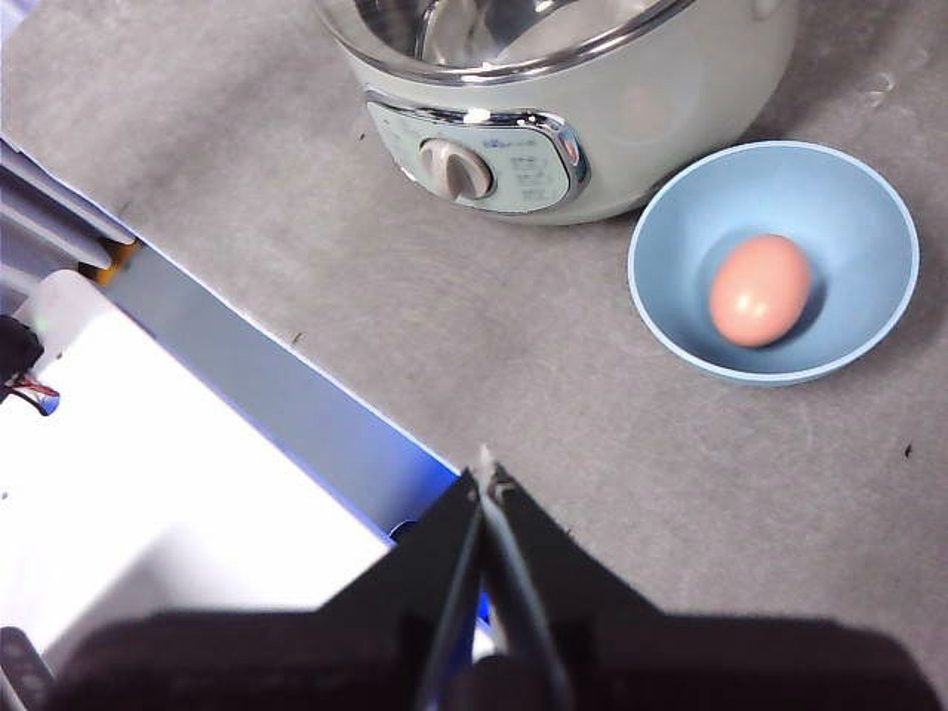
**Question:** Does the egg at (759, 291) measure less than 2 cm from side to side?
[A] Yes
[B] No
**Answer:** [B]

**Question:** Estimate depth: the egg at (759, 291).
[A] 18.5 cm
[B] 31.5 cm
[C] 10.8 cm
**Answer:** [B]

